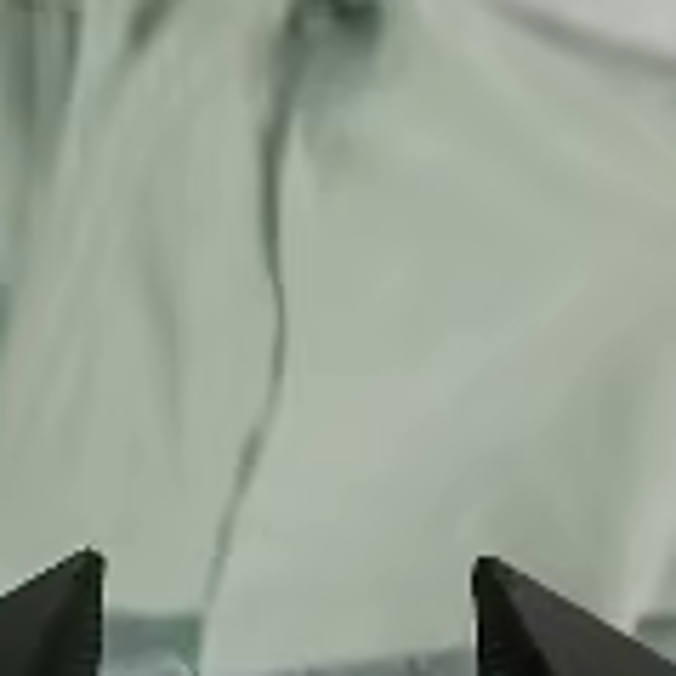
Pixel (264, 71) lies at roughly 331 mm from the camera.
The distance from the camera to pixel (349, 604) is 369 mm.
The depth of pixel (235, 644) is 353 mm.
